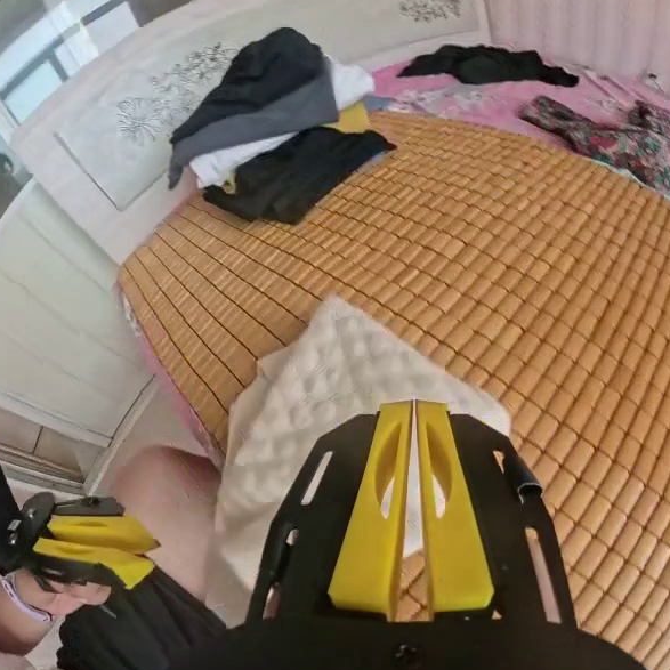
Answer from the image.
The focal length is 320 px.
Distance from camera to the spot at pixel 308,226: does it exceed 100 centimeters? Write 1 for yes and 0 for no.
0
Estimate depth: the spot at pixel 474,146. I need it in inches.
Roughly 23.1 inches.
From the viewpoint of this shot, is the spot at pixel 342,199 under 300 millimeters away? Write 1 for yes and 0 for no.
0
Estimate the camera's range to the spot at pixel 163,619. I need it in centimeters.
Somewhere near 24.1 centimeters.
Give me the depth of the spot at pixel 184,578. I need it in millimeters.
Estimated at 284 millimeters.
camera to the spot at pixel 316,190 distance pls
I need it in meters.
Approximately 0.593 meters.
